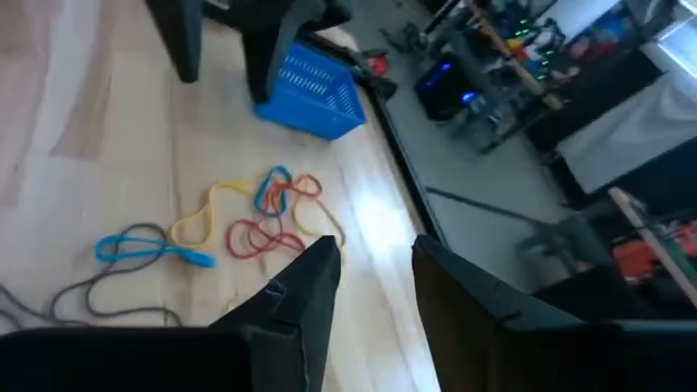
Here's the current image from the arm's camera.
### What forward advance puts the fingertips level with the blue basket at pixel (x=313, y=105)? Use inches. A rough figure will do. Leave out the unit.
13

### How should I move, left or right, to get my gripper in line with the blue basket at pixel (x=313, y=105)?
left

